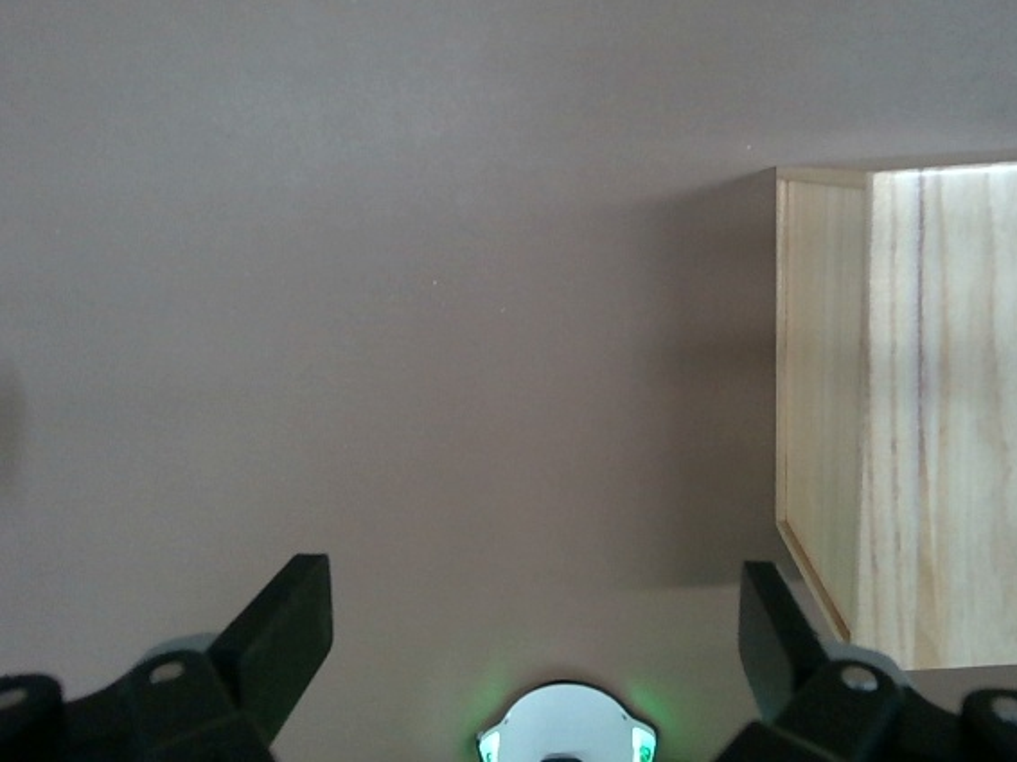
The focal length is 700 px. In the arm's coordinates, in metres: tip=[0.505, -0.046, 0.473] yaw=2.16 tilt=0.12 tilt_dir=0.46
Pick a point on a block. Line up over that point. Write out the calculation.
Block: pixel (963, 425)
Where the gripper would land: (577, 296)
Offset right in the picture: about 0.246 m
Offset up in the picture: about -0.055 m
Picture right, in the arm's axes = (cos(yaw), sin(yaw)) = (cos(2.16), sin(2.16)) = (-0.556, 0.831)
Picture up, in the arm's axes = (-sin(yaw), cos(yaw)) = (-0.831, -0.556)
Move = offset right * picture right + offset up * picture up = 0.246 * (-0.556, 0.831) + (-0.055) * (-0.831, -0.556) = (-0.091, 0.235) m
Target = tip + move = (0.505, -0.046) + (-0.091, 0.235) = (0.414, 0.189) m
Distance to move = sqrt((-0.091)^2 + 0.235^2) = 0.252 m
Lined up before moving (within 0.02 m)? 0.252 >= 0.02, so no
